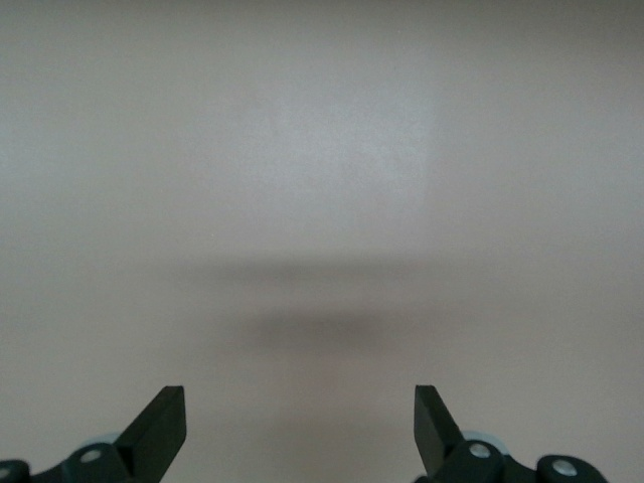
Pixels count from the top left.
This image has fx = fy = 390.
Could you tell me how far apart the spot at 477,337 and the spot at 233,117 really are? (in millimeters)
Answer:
422 mm
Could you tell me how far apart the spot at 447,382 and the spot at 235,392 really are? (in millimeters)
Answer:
284 mm
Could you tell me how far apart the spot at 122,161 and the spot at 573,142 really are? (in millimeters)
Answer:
567 mm
